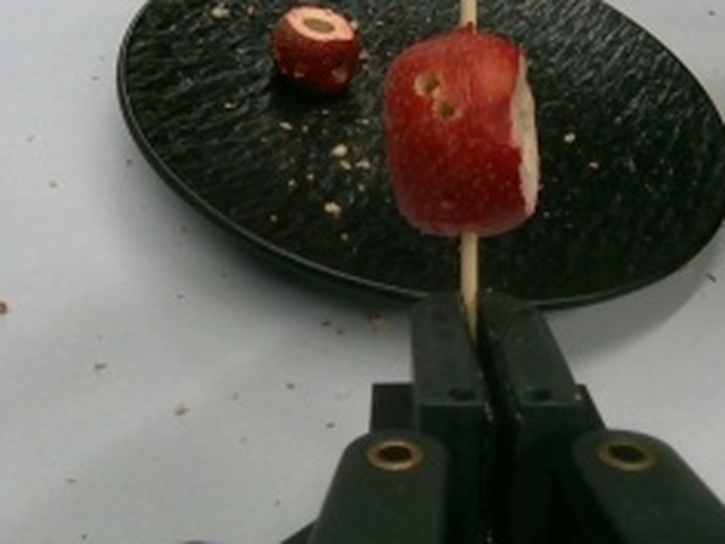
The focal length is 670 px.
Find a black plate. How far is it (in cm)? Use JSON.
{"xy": [241, 139], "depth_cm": 20.5}
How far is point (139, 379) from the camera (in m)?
0.164
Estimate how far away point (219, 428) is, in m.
0.159
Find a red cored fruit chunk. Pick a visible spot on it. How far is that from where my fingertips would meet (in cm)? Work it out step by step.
Where the fingertips would meet: at (460, 355), depth: about 11.4 cm
Red cored fruit chunk: at (459, 99), depth: about 7.9 cm
Forward = object depth - fingertip depth = 7.9 - 11.4 = -3.5 cm
Right of the fingertips: about -0.3 cm
Down from the fingertips: about -3.2 cm
Total distance = sqrt(forward^2 + right^2 + down^2) = sqrt((-3.5)^2 + (-0.3)^2 + (-3.2)^2) = 4.8 cm
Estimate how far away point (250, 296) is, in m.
0.186
